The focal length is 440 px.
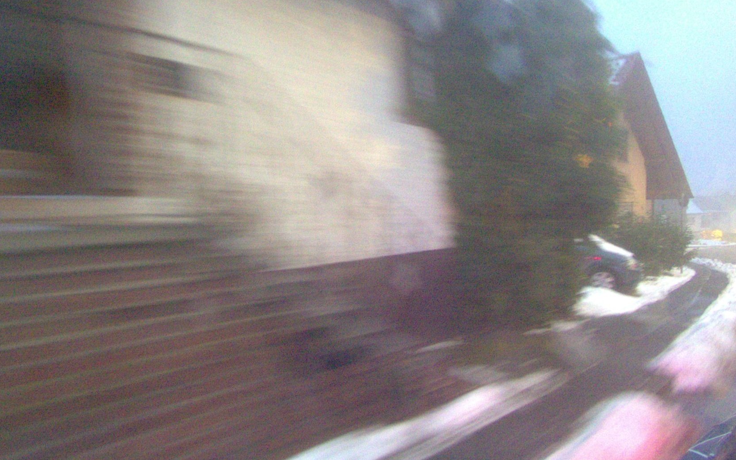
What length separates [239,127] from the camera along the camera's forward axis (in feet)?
12.0

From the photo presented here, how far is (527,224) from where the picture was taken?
560 cm

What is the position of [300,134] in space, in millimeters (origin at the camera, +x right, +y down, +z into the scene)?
(-627, -856, 4076)

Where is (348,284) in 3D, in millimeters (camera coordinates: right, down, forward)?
(-196, 524, 4432)

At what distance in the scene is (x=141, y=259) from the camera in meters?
1.99

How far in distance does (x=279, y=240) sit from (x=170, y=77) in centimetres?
212

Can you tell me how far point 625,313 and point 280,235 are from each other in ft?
20.5

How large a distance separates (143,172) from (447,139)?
3474 mm

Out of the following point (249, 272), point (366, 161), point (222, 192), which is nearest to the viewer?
point (249, 272)

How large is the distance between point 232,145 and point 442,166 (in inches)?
106

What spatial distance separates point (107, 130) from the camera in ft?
10.7

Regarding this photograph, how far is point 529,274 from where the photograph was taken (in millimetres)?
5896

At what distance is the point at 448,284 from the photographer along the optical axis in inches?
210

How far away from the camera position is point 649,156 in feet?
62.7

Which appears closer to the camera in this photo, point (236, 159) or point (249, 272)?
point (249, 272)

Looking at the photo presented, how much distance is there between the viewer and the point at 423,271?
5072 mm

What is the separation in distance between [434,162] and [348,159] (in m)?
1.28

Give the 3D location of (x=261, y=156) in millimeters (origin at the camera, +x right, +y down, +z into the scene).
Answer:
(-915, -603, 3758)

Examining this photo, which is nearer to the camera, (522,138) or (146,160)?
(146,160)

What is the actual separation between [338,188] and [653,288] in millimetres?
9660

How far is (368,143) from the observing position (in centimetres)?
460

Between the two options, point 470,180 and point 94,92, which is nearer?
point 94,92

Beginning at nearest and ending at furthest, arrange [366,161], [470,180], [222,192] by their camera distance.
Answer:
[222,192], [366,161], [470,180]
